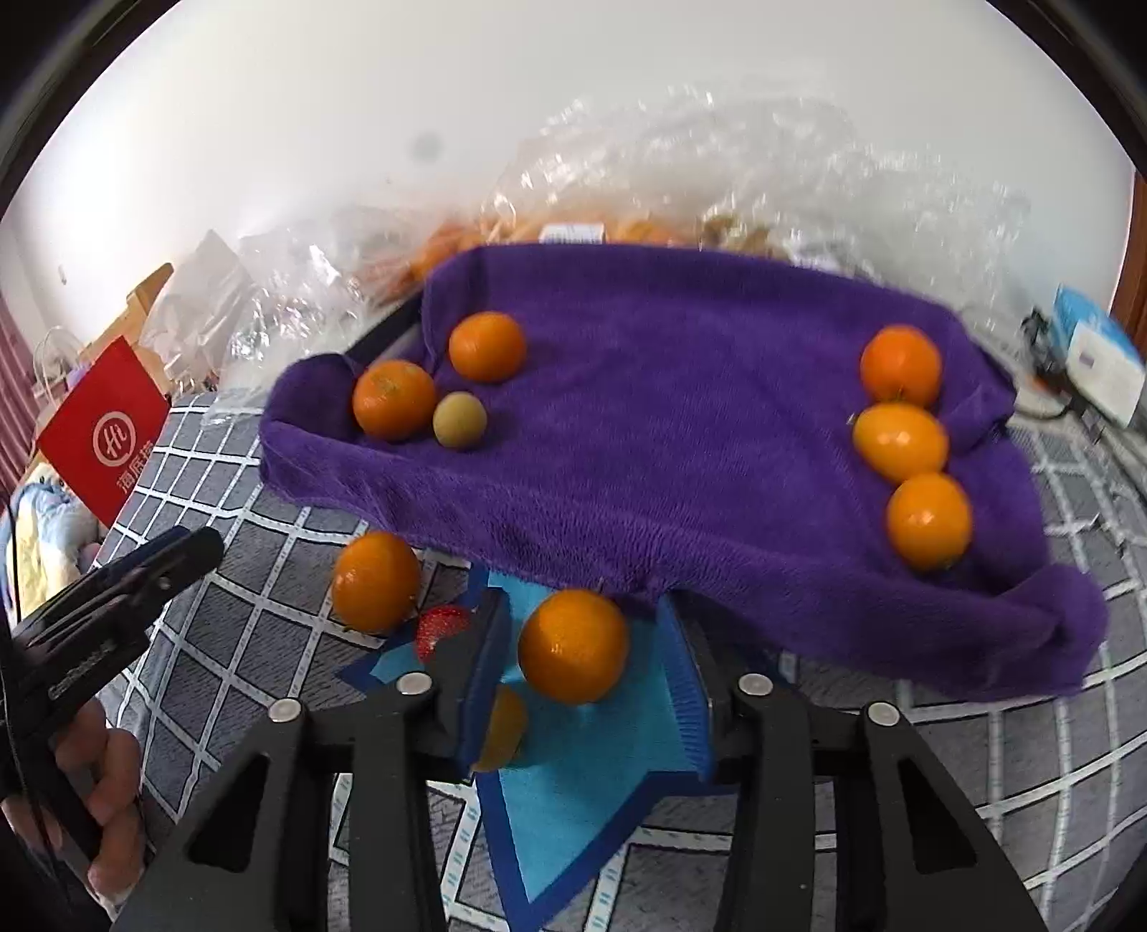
### is the purple towel-lined tray seen at (671, 438) farther from the camera than the small orange seen at (575, 639) or closer? one word please
farther

### What vertical direction in the picture is the purple towel-lined tray seen at (671, 438) from the small orange seen at (575, 639), up or down?
up

### Is the small orange seen at (575, 639) skinnier than 70 millimetres? Answer yes or no.
Yes.

